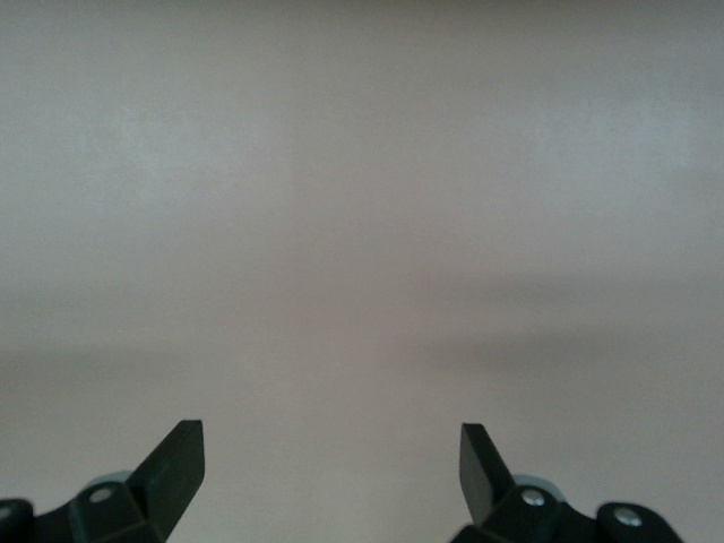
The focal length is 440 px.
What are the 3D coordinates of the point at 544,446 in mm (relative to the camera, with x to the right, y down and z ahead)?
(242, 233, 585)

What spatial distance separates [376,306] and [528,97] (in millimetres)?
306

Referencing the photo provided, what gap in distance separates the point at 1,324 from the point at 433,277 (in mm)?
543

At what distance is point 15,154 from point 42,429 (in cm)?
34.9

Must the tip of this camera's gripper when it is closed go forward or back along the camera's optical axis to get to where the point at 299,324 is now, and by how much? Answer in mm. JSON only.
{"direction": "forward", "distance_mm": 387}

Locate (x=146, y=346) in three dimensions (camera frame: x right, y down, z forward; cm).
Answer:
(-27.7, 9.3, 55.2)

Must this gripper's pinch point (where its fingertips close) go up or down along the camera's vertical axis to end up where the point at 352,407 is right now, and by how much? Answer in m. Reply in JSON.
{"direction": "down", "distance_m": 0.116}

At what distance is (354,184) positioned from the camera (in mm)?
523

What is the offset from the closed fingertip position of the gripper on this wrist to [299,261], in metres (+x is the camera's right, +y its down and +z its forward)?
(-0.070, -0.074, 0.374)

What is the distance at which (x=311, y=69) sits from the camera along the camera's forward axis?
0.499 m

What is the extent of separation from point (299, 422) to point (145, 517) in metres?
0.481

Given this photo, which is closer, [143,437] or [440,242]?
[440,242]

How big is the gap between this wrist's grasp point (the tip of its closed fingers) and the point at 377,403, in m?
0.422

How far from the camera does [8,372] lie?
553mm

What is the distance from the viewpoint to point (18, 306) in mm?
539

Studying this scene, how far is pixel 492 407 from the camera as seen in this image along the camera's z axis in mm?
575

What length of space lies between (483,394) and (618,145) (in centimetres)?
34.9

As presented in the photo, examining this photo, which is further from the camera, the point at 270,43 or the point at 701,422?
the point at 701,422

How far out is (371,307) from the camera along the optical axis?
21.60 inches

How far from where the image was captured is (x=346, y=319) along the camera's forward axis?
1.807 ft

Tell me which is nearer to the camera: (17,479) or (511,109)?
(511,109)

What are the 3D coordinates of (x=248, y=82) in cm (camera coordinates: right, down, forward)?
(-13.4, -22.0, 50.0)

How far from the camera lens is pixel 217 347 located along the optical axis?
55.4 centimetres

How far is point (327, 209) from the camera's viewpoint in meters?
0.527

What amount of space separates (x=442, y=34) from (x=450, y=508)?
1.990 feet
